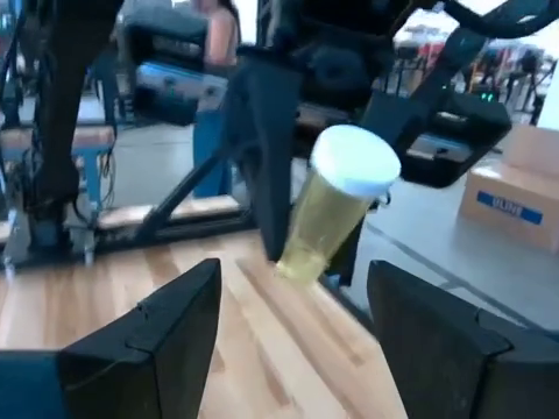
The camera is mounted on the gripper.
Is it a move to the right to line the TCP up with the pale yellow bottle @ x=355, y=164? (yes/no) yes
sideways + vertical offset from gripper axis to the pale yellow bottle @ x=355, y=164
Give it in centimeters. right: 1.7 centimetres; up: 2.9 centimetres
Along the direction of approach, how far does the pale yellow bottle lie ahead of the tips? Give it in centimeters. 1.9 centimetres
